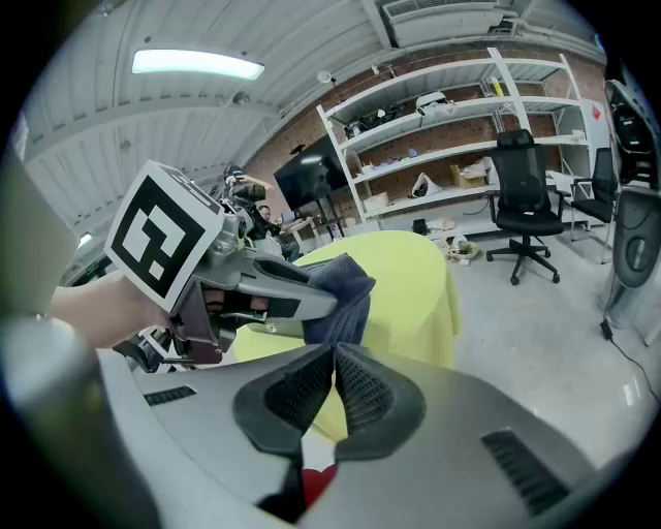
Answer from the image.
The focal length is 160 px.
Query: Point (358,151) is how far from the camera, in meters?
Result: I'd estimate 2.004 meters.
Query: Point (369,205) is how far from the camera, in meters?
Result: I'd estimate 1.819 meters.
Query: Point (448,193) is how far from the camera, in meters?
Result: I'd estimate 1.340 meters.
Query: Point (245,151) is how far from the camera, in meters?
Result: I'd estimate 2.755 meters.
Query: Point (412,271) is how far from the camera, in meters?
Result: I'd estimate 0.315 meters.
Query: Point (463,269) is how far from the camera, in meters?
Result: I'd estimate 1.236 meters.
